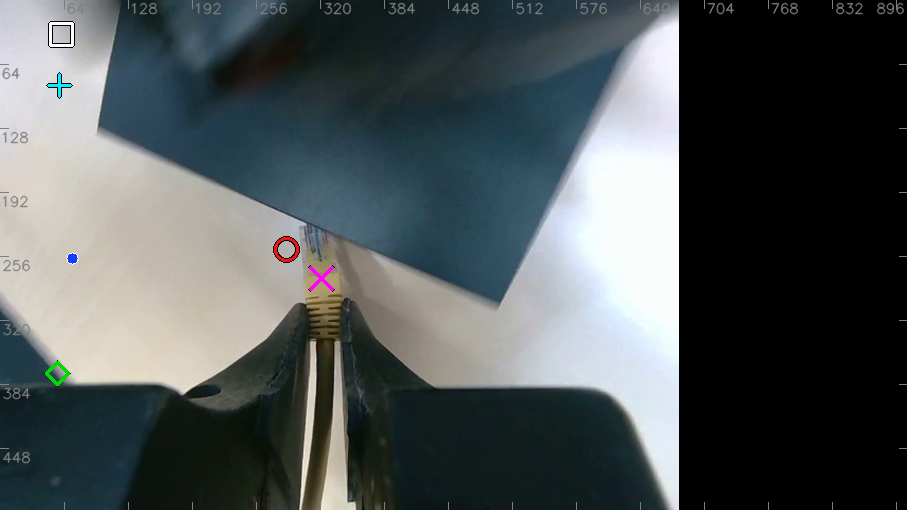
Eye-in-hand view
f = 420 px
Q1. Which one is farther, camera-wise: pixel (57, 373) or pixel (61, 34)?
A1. pixel (57, 373)

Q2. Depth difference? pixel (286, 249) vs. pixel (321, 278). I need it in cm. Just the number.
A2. 2.9

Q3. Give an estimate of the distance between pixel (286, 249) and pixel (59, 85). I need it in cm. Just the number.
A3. 12.7

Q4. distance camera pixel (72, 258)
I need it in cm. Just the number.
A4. 20.1

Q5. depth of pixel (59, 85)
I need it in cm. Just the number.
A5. 18.4

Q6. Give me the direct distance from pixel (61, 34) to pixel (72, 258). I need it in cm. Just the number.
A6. 9.9

